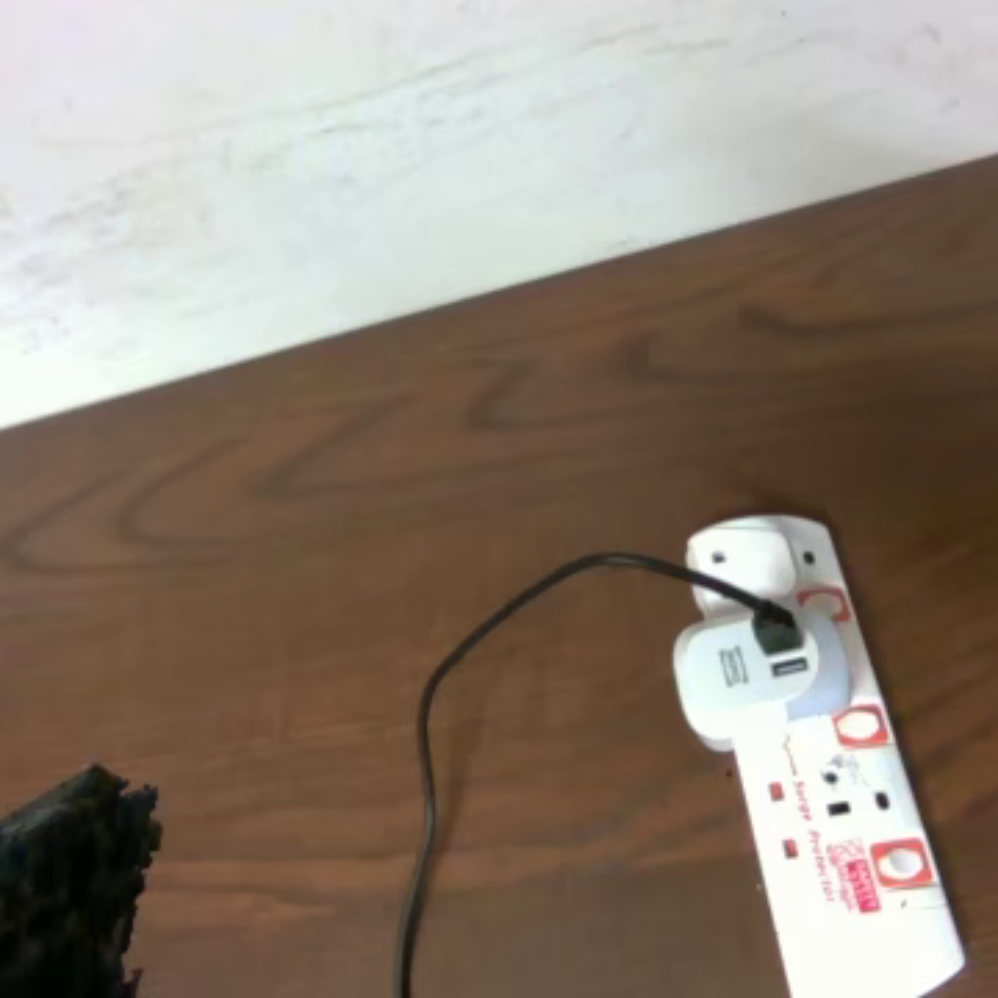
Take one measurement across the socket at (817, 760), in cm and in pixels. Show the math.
True size ≈ 6.6 cm
Edges: (741, 784), (894, 736)
Apparent size = √((894 − 741)² + (784 − 736)²) = 160 px
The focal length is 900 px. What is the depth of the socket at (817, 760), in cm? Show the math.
Distance = focal length × true size / apparent size = 900 × 6.6 / 160 = 37.1 cm
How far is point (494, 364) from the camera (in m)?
0.55
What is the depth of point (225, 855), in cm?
44.5
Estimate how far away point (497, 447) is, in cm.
51.8
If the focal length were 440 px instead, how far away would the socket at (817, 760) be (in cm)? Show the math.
Distance = focal length × true size / apparent size = 440 × 6.6 / 160 = 18.1 cm
